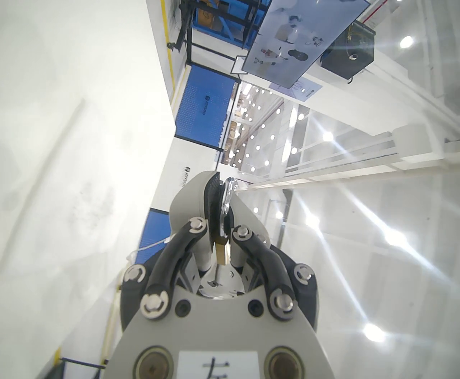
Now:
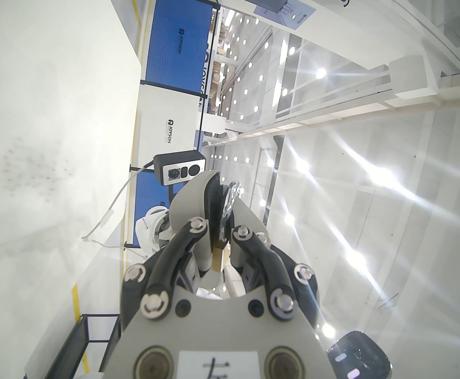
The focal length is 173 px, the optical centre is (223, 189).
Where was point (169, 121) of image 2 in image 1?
[187, 168]
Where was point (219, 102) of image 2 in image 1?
[233, 155]
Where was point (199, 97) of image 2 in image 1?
[216, 150]
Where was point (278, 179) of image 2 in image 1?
[286, 233]
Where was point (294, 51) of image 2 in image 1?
[303, 117]
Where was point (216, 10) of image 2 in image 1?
[237, 83]
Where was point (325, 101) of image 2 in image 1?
[332, 161]
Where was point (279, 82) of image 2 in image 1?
[288, 142]
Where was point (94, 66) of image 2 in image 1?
[146, 131]
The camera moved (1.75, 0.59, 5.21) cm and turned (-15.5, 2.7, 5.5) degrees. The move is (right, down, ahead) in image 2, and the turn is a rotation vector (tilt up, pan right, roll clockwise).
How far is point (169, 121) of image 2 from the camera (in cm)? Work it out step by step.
In image 1: (187, 168)
Lens distortion: small
Without the rotation = (187, 168) rotated by (15.5, -2.7, -5.5) degrees = (171, 122)
Parallax in x = 171 - 169 = 2 px, too small to triangulate
Depth ≈ 303.9 cm
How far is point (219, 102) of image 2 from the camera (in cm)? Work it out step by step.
In image 1: (233, 155)
Lens distortion: small
Without the rotation = (233, 155) rotated by (15.5, -2.7, -5.5) degrees = (219, 102)
Parallax in x = 219 - 219 = 0 px, too small to triangulate
Depth ≈ 772.1 cm
